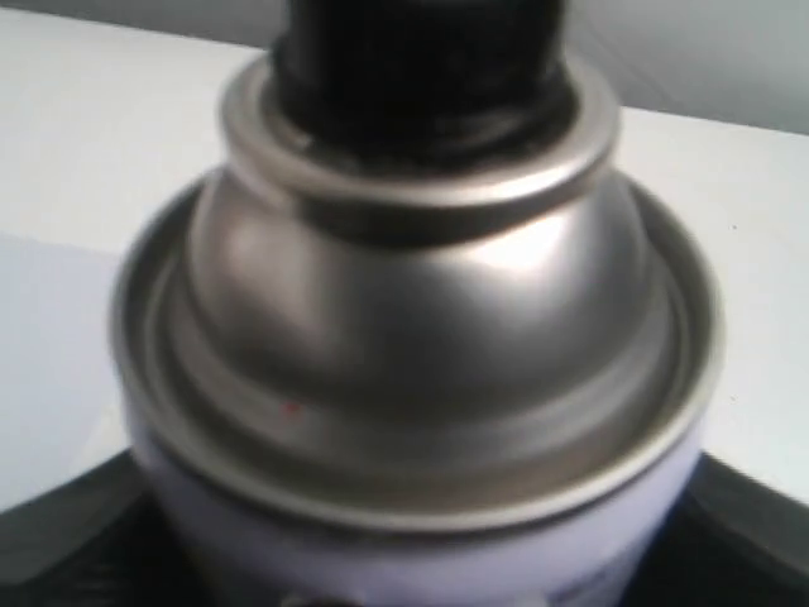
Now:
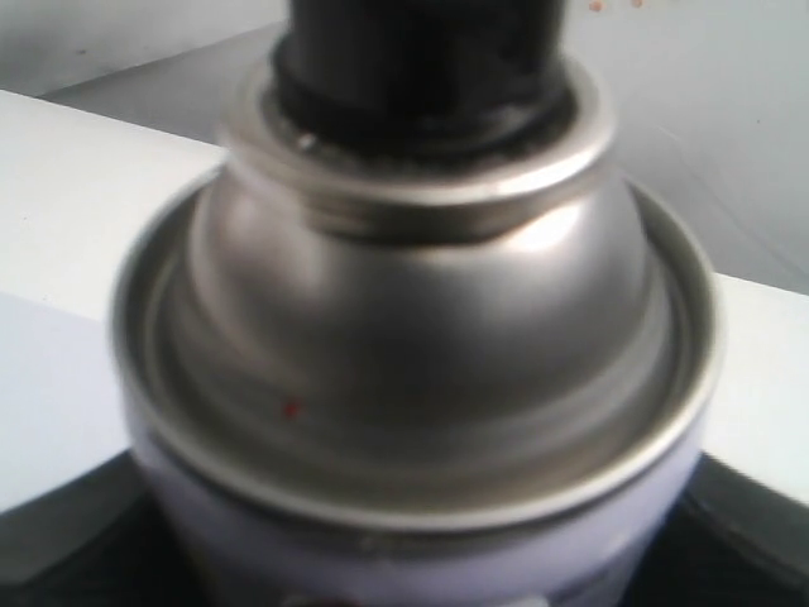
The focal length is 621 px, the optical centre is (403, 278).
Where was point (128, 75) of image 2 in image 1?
out of view
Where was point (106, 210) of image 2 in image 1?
[19, 120]
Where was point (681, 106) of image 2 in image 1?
out of view
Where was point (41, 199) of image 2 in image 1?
out of view
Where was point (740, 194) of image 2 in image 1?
out of view
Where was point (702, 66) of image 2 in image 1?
out of view
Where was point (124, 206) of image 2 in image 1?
[34, 113]
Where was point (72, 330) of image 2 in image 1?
[26, 251]
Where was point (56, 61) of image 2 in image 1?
out of view
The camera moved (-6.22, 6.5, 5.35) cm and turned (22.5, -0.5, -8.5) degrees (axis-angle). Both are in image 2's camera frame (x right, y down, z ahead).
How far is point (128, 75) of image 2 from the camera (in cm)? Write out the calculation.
In image 1: out of view, so can't triangulate
Depth by eye ≈ 53.6 cm
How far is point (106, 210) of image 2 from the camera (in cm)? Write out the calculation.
In image 1: (19, 120)
Lens distortion: small
Without the rotation = (19, 120) rotated by (-22.5, 0.5, 8.5) degrees = (49, 315)
Shift in y = 315 - 210 = 105 px
Pixels from centre = 315 - 278 = 37 px
Depth = (focal length * move down - pixels from centre * move ahead) / shift = (621 * 6.5 - 37 * 5.35) / 105 = (4036.5 - 197.95) / 105 = 3838.55 / 105 = 36.6 cm
